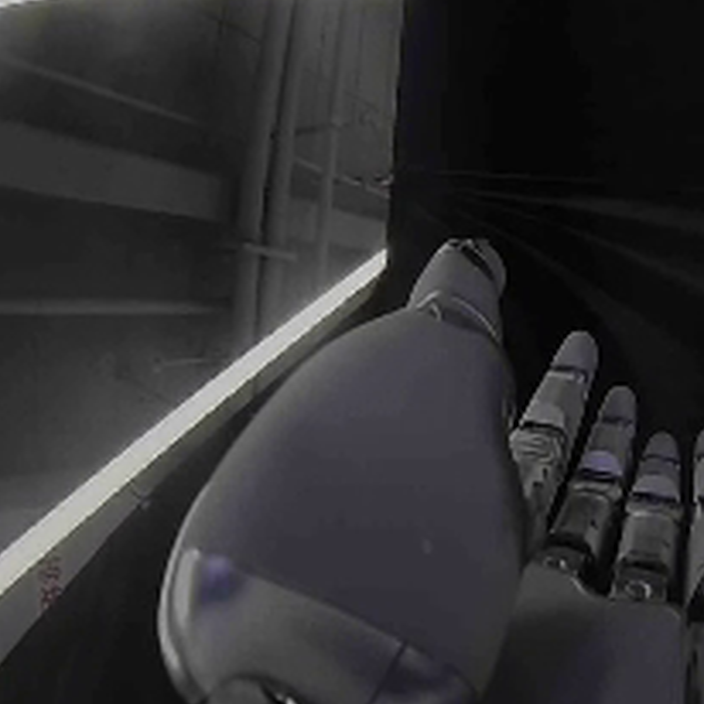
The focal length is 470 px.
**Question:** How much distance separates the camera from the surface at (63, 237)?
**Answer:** 187 centimeters

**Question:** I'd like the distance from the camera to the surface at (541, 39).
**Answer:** 110 centimeters

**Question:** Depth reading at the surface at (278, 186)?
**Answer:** 220 centimeters

